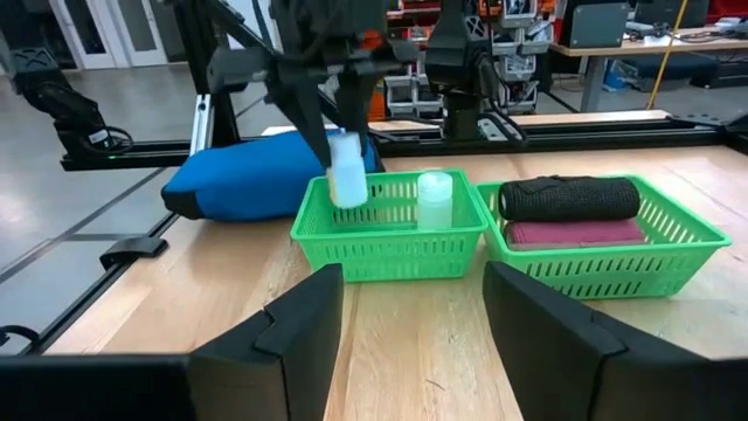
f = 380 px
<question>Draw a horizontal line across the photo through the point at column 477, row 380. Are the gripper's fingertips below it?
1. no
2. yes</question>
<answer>1</answer>
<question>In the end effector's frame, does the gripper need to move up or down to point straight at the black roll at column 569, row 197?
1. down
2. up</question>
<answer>1</answer>
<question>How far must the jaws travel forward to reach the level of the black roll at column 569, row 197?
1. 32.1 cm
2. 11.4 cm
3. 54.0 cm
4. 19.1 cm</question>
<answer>4</answer>
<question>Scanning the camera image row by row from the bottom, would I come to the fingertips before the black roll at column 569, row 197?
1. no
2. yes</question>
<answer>2</answer>
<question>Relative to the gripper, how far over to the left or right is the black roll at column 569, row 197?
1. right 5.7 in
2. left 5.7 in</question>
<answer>1</answer>
